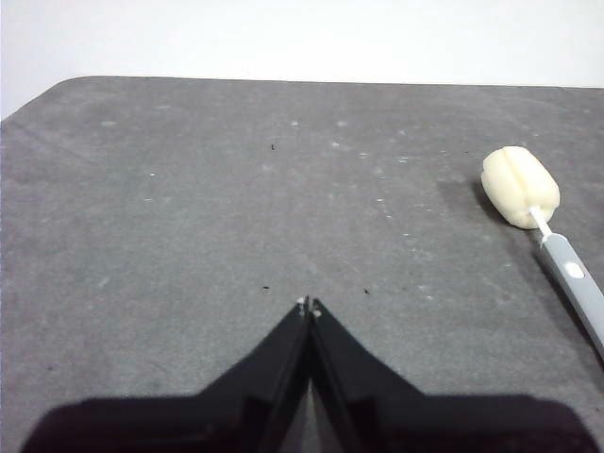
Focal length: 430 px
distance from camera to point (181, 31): 67.1 centimeters
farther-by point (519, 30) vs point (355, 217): 29.8 centimeters
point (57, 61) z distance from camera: 68.8 centimeters
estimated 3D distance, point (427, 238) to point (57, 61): 65.8 centimeters
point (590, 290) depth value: 29.3 centimeters
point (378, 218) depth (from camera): 38.9 centimeters
